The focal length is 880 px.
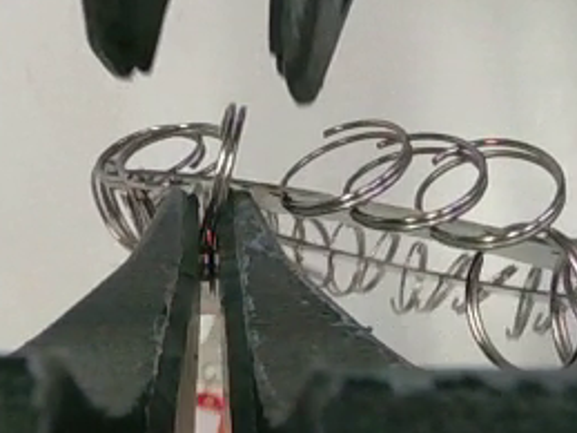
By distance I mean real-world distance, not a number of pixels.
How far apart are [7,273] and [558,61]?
30.9 cm

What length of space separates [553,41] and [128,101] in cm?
22.7

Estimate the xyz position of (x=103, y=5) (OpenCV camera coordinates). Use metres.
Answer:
(-0.023, -0.026, 0.107)

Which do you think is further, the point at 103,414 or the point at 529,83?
the point at 529,83

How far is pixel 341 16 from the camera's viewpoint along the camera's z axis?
115 mm

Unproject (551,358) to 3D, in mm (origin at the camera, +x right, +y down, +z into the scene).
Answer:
(104, 55, 367)

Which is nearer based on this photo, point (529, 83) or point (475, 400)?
point (475, 400)

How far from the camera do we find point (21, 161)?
503 millimetres

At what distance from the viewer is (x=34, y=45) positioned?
1.713ft

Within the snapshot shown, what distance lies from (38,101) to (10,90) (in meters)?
0.026

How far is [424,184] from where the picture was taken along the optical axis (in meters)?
0.395

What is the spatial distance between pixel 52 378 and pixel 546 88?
38.0cm

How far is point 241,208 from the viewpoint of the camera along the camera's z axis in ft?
0.433

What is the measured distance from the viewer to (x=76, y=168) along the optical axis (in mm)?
484

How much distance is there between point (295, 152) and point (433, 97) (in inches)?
2.83

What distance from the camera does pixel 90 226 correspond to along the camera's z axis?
47.1cm

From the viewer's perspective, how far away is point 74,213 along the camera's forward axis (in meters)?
0.477

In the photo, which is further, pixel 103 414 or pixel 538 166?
pixel 538 166

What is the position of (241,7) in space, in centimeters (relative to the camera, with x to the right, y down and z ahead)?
(-2.5, -11.3, 46.6)

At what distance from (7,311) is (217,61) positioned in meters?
0.178

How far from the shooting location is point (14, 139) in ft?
1.670
